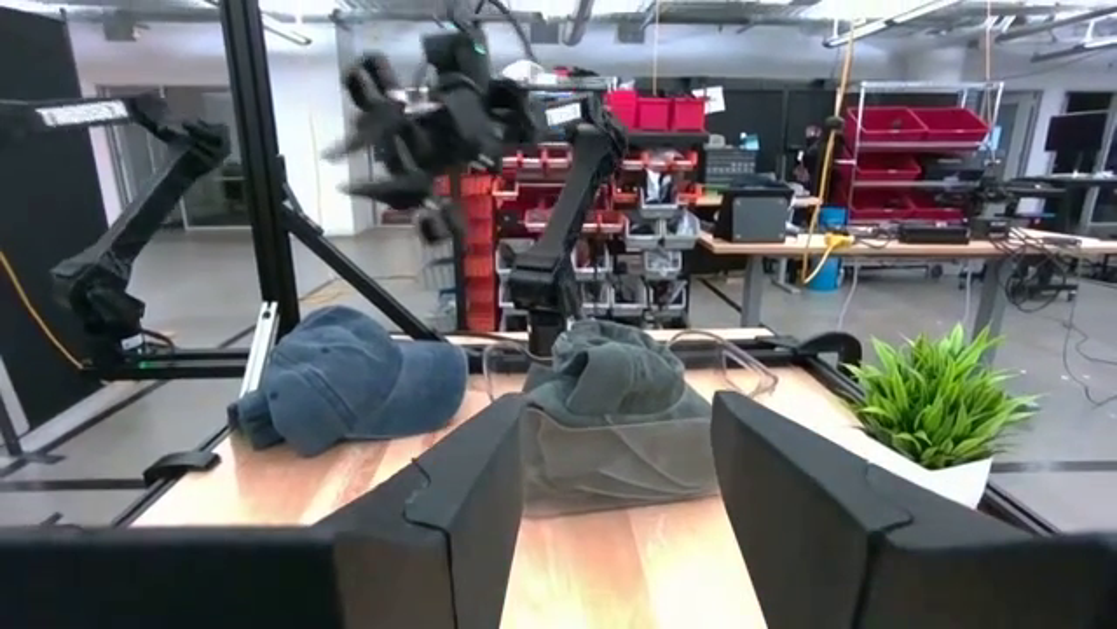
Query: Confirm or deny: the blue hat is wider than 11 cm. Write 1 for yes and 0 for no.
Result: 1
